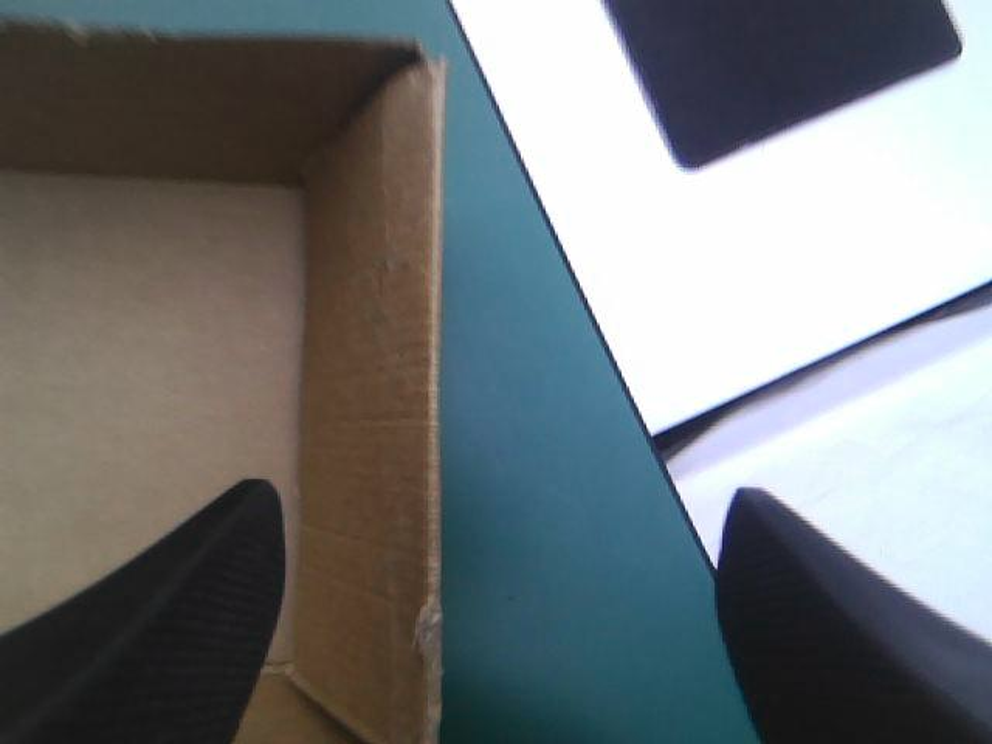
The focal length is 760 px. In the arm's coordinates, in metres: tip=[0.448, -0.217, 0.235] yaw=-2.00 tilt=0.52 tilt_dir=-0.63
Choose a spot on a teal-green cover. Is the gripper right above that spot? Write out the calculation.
Teal-green cover: pixel (583, 634)
Spot straight below the gripper: (443, 486)
Gap right in the image ≈ 0.052 m
Gap up in the image ≈ -0.052 m
Image right, in the arm's axes = (cos(yaw), sin(yaw)) = (cos(-2.00), sin(-2.00)) = (-0.416, -0.909)
Image up, in the arm's axes = (-sin(yaw), cos(yaw)) = (0.909, -0.416)
Move = gap right × image right + gap up × image up = 0.052 × (-0.416, -0.909) + (-0.052) × (0.909, -0.416) = (-0.069, -0.026) m
New position = tip + move = (0.448, -0.217) + (-0.069, -0.026) = (0.379, -0.243) m
Length of the move = √((-0.069)² + (-0.026)²) = 0.074 m
Lined up (within 0.02 m)? 0.074 ≥ 0.02, so no
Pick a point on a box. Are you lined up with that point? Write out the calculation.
Box: pixel (222, 202)
Spot straight below the gripper: (443, 486)
Gap right in the image ≈ -0.082 m
Gap up in the image ≈ 0.097 m
Image right, in the arm's axes = (cos(yaw), sin(yaw)) = (cos(-2.00), sin(-2.00)) = (-0.416, -0.909)
Image up, in the arm's axes = (-sin(yaw), cos(yaw)) = (0.909, -0.416)
Move = gap right × image right + gap up × image up = -0.082 × (-0.416, -0.909) + 0.097 × (0.909, -0.416) = (0.122, 0.034) m
New position = tip + move = (0.448, -0.217) + (0.122, 0.034) = (0.570, -0.183) m
Length of the move = √(0.122² + 0.034²) = 0.127 m
Lined up (within 0.02 m)? 0.127 ≥ 0.02, so no
